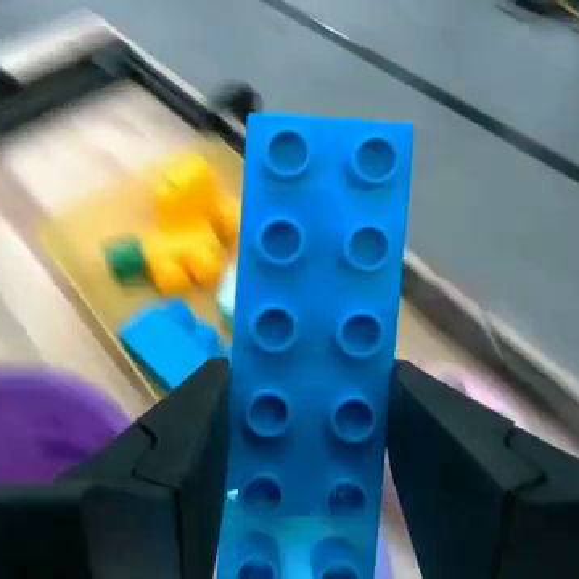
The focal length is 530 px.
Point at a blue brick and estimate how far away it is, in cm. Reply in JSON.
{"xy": [325, 163], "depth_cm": 9.7}
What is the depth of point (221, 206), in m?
0.477
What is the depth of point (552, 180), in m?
1.770
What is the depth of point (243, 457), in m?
0.097
